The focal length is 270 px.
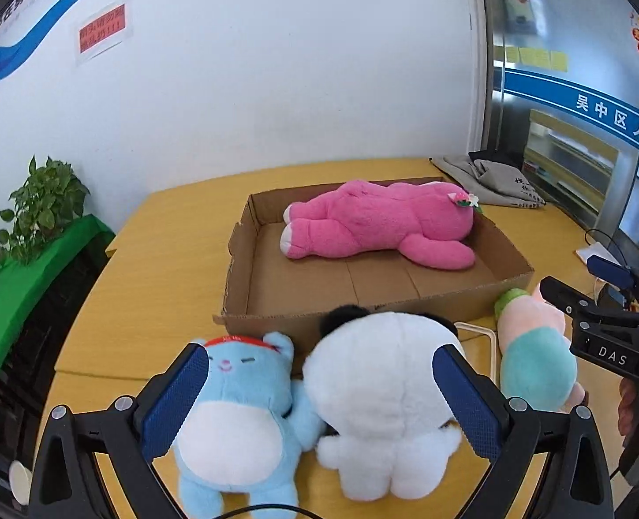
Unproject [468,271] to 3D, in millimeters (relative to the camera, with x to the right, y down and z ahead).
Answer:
(269, 20, 438)

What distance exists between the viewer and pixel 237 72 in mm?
709

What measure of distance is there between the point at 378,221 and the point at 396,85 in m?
0.690

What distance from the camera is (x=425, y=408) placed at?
0.186 meters

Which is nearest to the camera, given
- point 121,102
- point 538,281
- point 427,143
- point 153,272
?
point 538,281

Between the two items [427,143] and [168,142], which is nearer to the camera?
[168,142]

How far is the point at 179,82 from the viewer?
0.683m

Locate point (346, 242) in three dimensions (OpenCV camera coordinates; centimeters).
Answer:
(4.6, -2.9, 45.9)

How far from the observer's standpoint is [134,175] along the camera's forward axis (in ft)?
2.786

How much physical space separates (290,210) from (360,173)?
1.345 feet

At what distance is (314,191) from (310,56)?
54.5 cm

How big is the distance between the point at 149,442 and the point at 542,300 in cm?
41.2

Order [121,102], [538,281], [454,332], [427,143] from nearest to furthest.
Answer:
1. [454,332]
2. [538,281]
3. [121,102]
4. [427,143]

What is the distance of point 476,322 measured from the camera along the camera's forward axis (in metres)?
0.352

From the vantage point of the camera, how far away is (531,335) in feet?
0.778

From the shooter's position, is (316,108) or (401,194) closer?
(401,194)

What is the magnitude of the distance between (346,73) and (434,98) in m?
0.352

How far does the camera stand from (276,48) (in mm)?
678

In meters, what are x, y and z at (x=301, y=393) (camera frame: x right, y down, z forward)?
(-0.019, 0.145, 0.269)

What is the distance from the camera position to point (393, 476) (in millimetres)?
181

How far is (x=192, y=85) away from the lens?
2.309ft

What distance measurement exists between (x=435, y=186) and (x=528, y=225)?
14.24 inches

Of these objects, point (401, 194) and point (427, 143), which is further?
point (427, 143)
